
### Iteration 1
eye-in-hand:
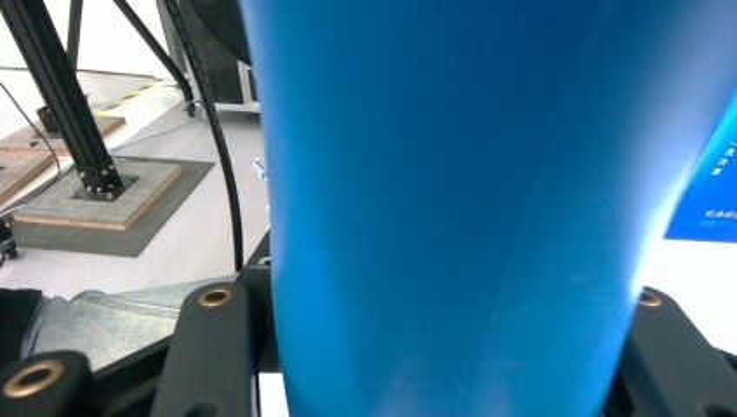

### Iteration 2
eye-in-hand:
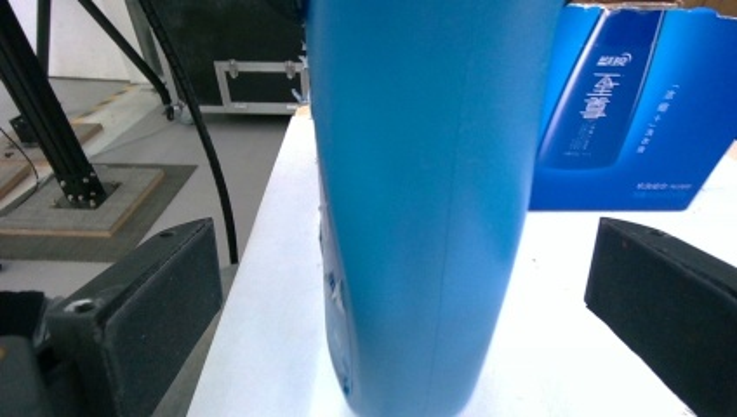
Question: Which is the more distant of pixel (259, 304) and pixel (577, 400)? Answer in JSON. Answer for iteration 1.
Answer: {"estimate": "pixel (259, 304)"}

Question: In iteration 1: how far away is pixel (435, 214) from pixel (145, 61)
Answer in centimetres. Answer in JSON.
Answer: {"estimate_cm": 297.5}

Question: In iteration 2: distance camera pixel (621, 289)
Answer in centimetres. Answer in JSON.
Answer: {"estimate_cm": 8.4}

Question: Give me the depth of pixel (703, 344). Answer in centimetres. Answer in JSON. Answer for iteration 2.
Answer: {"estimate_cm": 6.5}

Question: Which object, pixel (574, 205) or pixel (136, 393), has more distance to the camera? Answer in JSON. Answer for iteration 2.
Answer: {"estimate": "pixel (574, 205)"}

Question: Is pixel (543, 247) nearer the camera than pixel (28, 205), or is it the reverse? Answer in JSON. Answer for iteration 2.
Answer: {"estimate": "pixel (543, 247)"}

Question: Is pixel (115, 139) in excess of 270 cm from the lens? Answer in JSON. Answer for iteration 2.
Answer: {"estimate": false}

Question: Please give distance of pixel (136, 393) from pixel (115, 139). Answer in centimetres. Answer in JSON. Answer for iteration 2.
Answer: {"estimate_cm": 219.3}

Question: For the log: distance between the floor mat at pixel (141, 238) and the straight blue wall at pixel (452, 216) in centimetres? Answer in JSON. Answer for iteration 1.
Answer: {"estimate_cm": 141.8}

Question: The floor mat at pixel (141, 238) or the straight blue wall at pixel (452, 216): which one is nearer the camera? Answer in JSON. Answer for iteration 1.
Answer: {"estimate": "straight blue wall"}

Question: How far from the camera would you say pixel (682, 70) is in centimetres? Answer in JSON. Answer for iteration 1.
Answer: {"estimate_cm": 3.9}

